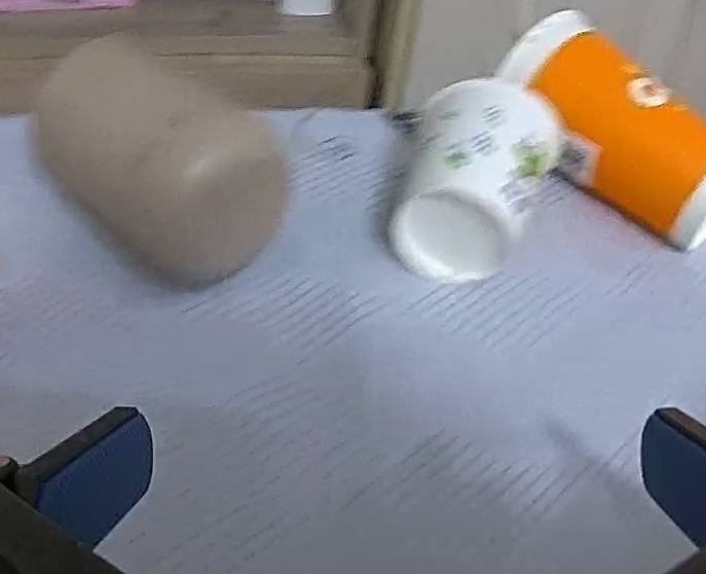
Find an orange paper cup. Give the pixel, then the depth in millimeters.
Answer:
[637,127], 365 millimeters

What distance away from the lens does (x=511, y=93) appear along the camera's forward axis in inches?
13.58

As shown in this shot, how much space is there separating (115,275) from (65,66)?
9.3 centimetres

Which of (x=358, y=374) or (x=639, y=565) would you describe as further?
(x=358, y=374)

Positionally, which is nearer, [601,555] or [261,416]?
[601,555]

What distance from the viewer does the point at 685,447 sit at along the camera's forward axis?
0.122 metres

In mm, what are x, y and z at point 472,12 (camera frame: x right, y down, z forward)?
(103, -238, 631)

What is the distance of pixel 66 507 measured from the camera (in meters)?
0.106

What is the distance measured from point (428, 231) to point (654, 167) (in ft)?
0.424

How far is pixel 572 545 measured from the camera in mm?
247

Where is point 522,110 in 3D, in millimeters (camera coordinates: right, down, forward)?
(78, -81, 342)

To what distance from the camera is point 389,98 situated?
0.692 metres

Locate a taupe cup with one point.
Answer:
(164, 163)

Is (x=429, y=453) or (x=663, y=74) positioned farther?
(x=663, y=74)

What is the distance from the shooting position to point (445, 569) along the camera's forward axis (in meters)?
0.236

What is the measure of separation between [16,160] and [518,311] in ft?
0.840

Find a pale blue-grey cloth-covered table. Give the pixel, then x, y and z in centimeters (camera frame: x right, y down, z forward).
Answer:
(277, 425), at (-2.7, 4.9, 27.0)

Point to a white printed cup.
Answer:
(473, 193)

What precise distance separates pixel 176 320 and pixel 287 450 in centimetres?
7.4

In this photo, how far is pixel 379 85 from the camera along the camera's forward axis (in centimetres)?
70.0

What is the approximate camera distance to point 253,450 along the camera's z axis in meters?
0.261
